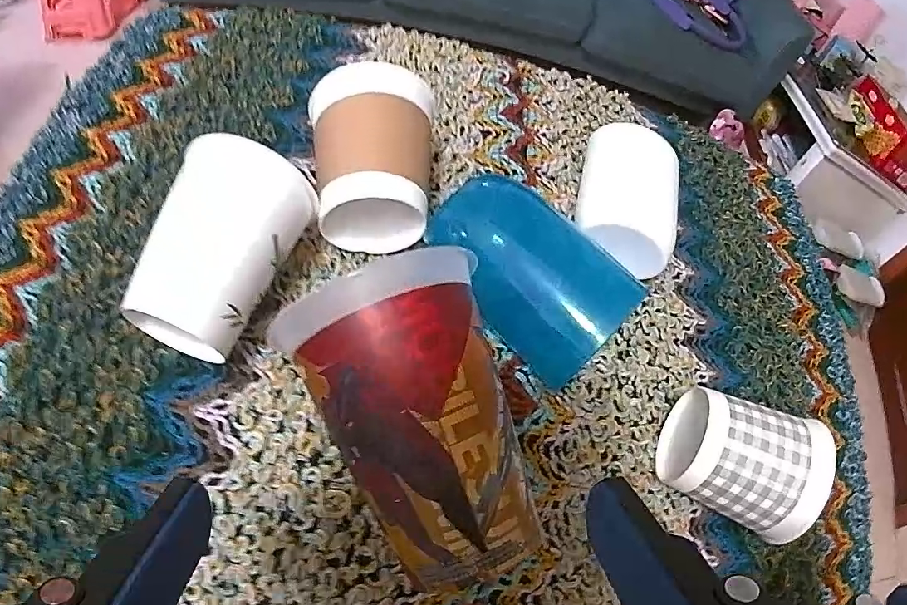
| breadth of the printed cup near (389, 348) | 6.1 cm |
| depth reading for the plain white cup near (237, 209) | 19.9 cm |
